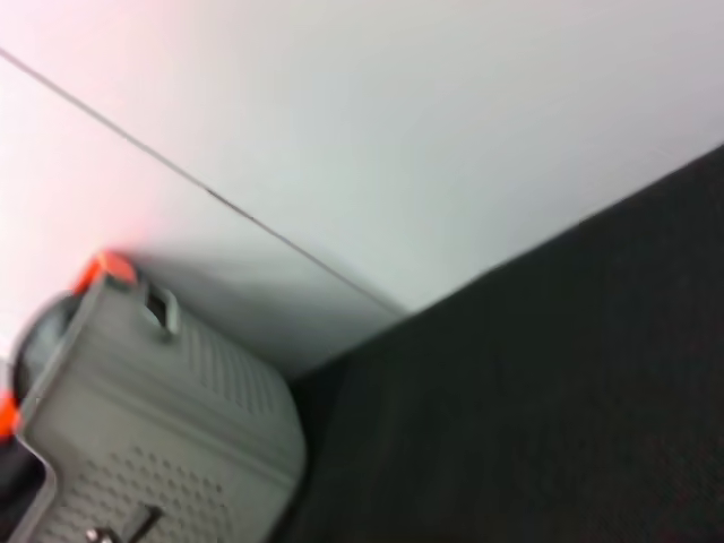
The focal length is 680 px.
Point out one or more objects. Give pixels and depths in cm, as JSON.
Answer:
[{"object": "pale wall", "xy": [375, 123], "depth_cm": 48.6}, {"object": "box", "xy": [147, 430], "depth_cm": 45.7}]

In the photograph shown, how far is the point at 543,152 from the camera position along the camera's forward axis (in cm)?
47.9

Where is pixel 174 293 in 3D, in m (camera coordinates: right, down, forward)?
(-0.187, 0.019, 0.661)

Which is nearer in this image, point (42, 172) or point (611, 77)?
point (611, 77)

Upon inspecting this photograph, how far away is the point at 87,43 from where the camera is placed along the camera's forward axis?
482 millimetres

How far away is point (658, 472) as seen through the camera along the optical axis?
0.272 m

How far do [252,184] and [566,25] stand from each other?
0.261 metres

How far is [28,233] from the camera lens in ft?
2.090

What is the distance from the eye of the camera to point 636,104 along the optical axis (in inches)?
17.40

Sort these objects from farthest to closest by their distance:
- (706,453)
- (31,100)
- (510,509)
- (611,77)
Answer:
1. (31,100)
2. (611,77)
3. (510,509)
4. (706,453)

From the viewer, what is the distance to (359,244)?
57.3 cm

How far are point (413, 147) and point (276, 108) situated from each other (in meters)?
0.102

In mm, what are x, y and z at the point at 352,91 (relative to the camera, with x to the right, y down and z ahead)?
(-12, -126, 472)

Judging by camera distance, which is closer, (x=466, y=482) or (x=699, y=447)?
(x=699, y=447)

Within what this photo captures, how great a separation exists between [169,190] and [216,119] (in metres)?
0.092

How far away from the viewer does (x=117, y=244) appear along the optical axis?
24.63 inches

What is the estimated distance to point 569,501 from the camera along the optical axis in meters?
0.301

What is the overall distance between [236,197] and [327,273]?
0.342 feet
